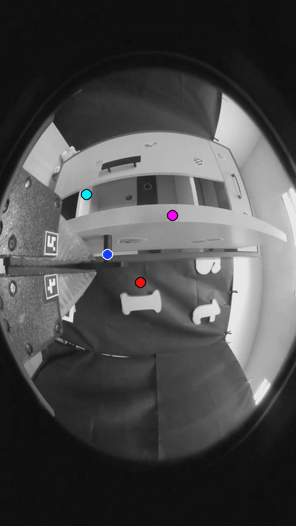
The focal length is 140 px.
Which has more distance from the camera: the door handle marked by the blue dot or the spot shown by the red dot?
spot shown by the red dot
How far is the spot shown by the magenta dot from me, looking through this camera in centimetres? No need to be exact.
10
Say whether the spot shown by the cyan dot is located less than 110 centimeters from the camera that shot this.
Yes.
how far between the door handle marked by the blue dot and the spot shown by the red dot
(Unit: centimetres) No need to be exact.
75
